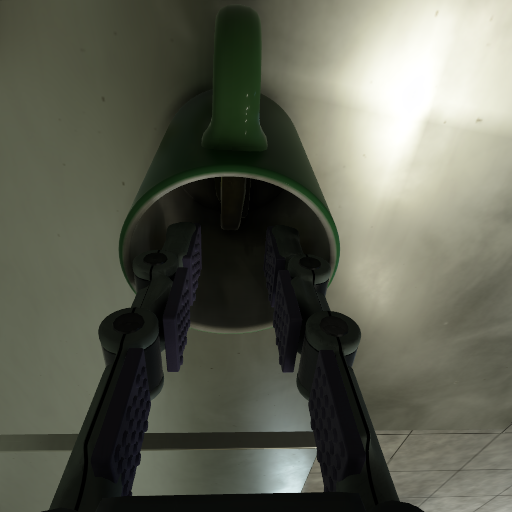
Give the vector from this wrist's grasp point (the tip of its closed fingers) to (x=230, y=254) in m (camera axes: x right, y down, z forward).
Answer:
(-0.005, -0.006, 0.052)

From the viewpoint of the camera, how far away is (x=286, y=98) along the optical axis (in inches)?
7.31

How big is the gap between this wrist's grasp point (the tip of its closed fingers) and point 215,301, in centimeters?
3.1

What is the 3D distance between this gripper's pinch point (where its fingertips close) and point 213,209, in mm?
88

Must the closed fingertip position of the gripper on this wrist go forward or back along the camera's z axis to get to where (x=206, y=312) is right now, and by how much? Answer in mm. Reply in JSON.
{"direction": "forward", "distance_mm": 19}

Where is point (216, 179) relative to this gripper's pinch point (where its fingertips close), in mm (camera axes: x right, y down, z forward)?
(-12, -47, 54)

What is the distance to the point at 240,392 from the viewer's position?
370 mm

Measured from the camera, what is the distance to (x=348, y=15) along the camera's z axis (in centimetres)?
16.4

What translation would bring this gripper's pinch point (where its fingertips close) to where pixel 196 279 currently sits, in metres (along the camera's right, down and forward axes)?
(-0.015, 0.004, 0.006)

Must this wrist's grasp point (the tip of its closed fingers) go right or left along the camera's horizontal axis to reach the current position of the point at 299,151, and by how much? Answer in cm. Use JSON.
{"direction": "right", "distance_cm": 2.6}

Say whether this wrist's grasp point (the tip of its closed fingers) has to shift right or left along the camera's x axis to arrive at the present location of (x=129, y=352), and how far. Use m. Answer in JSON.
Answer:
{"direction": "left", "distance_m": 0.021}

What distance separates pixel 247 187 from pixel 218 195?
1.7cm

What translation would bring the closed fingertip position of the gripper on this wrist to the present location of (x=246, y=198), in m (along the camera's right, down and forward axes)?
(0.004, -0.038, 0.062)

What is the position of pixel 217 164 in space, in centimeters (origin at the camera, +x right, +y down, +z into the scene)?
(-1.1, -2.7, 10.7)

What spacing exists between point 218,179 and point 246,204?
0.072 feet

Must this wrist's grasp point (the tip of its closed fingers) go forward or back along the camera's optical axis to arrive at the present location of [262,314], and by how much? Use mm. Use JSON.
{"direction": "forward", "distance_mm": 18}

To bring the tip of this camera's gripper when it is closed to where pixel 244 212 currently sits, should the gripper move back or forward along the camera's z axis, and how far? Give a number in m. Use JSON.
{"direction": "forward", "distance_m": 0.069}

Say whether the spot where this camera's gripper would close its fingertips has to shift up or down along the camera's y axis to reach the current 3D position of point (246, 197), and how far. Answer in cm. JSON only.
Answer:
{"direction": "up", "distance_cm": 3.8}

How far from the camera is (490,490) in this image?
2.971m

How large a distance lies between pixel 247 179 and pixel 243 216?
0.083 ft
